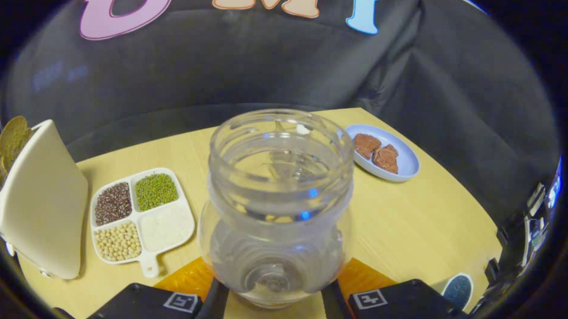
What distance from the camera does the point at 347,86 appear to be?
0.680m

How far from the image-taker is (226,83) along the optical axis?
45.9cm

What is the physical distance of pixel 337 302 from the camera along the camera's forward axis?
6.6 cm

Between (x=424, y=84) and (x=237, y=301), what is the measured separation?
108.2cm

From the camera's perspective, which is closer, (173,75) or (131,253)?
(131,253)

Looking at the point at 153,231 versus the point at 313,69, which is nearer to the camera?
the point at 153,231

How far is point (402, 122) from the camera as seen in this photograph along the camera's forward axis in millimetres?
864

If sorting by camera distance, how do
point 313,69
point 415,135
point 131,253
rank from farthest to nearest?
1. point 415,135
2. point 313,69
3. point 131,253

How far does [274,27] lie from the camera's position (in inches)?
16.14

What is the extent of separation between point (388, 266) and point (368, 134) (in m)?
0.354

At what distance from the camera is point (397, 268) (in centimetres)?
20.1

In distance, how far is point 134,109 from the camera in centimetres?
36.1

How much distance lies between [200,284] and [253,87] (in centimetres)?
52.8

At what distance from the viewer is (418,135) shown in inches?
32.28

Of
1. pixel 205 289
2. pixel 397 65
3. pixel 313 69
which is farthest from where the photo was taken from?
pixel 397 65

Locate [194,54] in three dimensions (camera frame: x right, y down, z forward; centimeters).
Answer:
(-20.2, -28.6, 36.4)

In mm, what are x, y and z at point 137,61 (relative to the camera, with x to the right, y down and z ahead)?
(-321, -261, 293)

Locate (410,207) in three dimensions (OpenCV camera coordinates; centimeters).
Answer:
(23.5, 9.6, 30.1)

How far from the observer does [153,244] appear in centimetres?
17.2

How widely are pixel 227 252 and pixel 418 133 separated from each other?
40.83 inches

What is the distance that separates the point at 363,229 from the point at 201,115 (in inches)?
18.58

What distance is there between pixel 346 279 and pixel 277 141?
3.72 inches

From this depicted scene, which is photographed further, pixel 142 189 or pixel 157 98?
pixel 157 98
